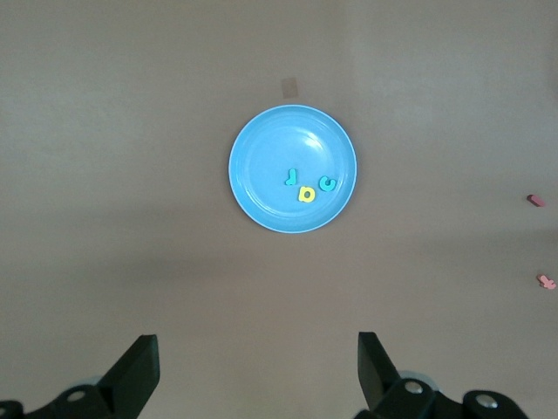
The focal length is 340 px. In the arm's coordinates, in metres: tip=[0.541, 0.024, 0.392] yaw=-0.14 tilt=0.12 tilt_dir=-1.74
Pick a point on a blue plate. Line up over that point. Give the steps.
Blue plate: pixel (293, 161)
Going straight down, the gripper lands at: (276, 202)
Gap right in the image ≈ 0.029 m
Gap up in the image ≈ 0.066 m
Image right, in the arm's axes = (cos(yaw), sin(yaw)) = (cos(-0.14), sin(-0.14)) = (0.990, -0.140)
Image up, in the arm's axes = (-sin(yaw), cos(yaw)) = (0.140, 0.990)
Move = gap right × image right + gap up × image up = 0.029 × (0.990, -0.140) + 0.066 × (0.140, 0.990) = (0.038, 0.061) m
New position = tip + move = (0.541, 0.024) + (0.038, 0.061) = (0.579, 0.085) m
Length of the move = √(0.038² + 0.061²) = 0.072 m
Lined up before moving (within 0.02 m)? 0.072 ≥ 0.02, so no
